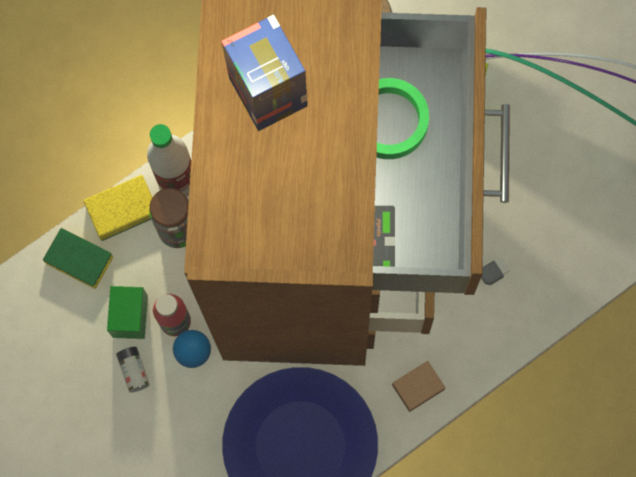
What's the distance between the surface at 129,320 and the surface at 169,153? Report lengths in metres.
Roughly 0.26 m.
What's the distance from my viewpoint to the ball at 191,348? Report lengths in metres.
Roughly 2.24 m.
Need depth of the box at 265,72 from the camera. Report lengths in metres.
Roughly 1.69 m.
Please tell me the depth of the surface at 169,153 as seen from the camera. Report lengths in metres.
Roughly 2.18 m.
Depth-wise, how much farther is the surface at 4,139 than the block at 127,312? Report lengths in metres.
Roughly 0.90 m.
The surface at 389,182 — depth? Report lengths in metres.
Roughly 1.92 m.
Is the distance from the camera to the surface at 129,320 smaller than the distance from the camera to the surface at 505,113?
No.
